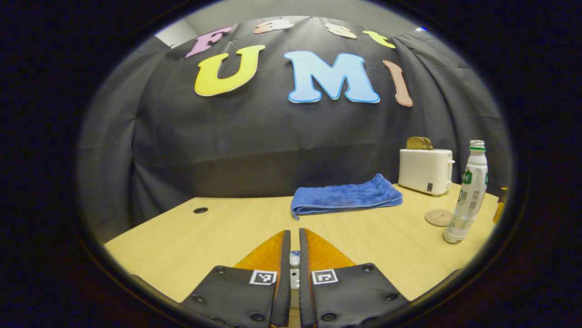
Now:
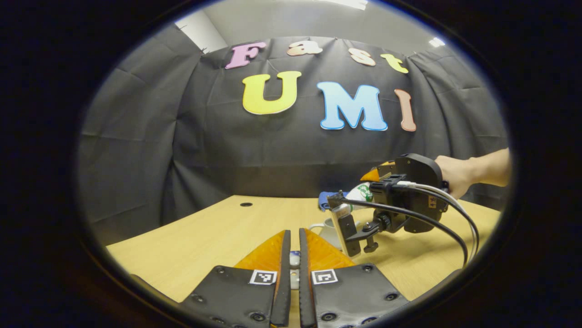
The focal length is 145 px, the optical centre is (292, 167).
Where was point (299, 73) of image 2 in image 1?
[262, 46]
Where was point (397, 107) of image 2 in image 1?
[388, 78]
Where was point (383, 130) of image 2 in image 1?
[374, 103]
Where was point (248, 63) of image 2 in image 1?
[209, 48]
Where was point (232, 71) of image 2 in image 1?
[191, 58]
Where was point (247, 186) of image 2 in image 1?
[206, 185]
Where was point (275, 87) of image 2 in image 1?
[232, 64]
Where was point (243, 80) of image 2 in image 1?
[200, 63]
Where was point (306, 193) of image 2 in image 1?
[280, 190]
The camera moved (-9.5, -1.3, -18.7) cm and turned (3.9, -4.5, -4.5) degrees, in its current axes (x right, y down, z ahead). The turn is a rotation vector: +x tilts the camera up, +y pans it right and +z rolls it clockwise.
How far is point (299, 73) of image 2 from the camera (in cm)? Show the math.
Match in image 1: (262, 46)
Lens distortion: too large to triangulate
Depth by eye ≈ 68.5 cm
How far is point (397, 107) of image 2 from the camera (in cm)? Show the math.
Match in image 1: (388, 78)
Lens distortion: too large to triangulate
Depth by eye ≈ 64.5 cm
